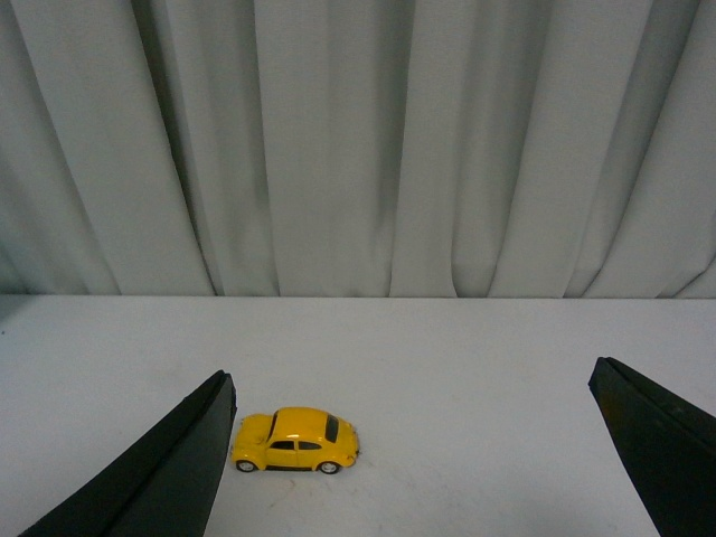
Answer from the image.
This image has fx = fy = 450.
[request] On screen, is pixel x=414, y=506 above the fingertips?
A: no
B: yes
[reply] A
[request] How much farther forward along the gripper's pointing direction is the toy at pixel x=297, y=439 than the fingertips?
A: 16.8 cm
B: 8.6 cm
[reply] A
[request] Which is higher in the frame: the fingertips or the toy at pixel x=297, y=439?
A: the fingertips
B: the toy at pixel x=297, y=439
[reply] A
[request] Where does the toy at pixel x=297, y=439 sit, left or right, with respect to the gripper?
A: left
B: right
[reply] A
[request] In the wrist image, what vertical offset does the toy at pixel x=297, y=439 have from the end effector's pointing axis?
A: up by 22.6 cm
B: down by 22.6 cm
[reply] B
